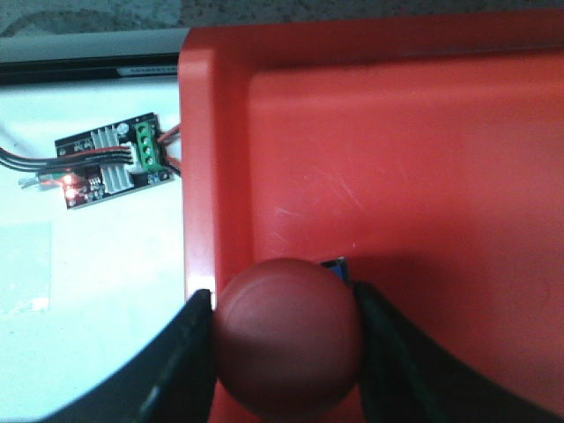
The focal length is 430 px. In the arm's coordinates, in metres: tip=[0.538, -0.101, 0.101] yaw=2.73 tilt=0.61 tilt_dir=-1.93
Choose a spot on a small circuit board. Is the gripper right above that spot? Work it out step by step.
Small circuit board: pixel (94, 184)
Going straight down, the gripper lands at: (290, 320)
Gap right in the image ≈ -0.091 m
Gap up in the image ≈ 0.061 m
Image right, in the arm's axes = (cos(yaw), sin(yaw)) = (cos(2.73), sin(2.73)) = (-0.916, 0.400)
Image up, in the arm's axes = (-sin(yaw), cos(yaw)) = (-0.400, -0.916)
Move = gap right * image right + gap up * image up = -0.091 * (-0.916, 0.400) + 0.061 * (-0.400, -0.916) = (0.059, -0.092) m
New position = tip + move = (0.538, -0.101) + (0.059, -0.092) = (0.597, -0.193) m
Distance to move = sqrt(0.059^2 + (-0.092)^2) = 0.109 m
Lined up (within 0.02 m)? 0.109 >= 0.02, so no
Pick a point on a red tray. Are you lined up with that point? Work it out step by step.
Red tray: pixel (394, 144)
Going straight down, the gripper lands at: (290, 320)
Gap right in the image ≈ 0.047 m
Gap up in the image ≈ 0.075 m
Image right, in the arm's axes = (cos(yaw), sin(yaw)) = (cos(2.73), sin(2.73)) = (-0.916, 0.400)
Image up, in the arm's axes = (-sin(yaw), cos(yaw)) = (-0.400, -0.916)
Move = gap right * image right + gap up * image up = 0.047 * (-0.916, 0.400) + 0.075 * (-0.400, -0.916) = (-0.073, -0.050) m
New position = tip + move = (0.538, -0.101) + (-0.073, -0.050) = (0.465, -0.151) m
Distance to move = sqrt((-0.073)^2 + (-0.050)^2) = 0.088 m
Lined up (within 0.02 m)? 0.088 >= 0.02, so no
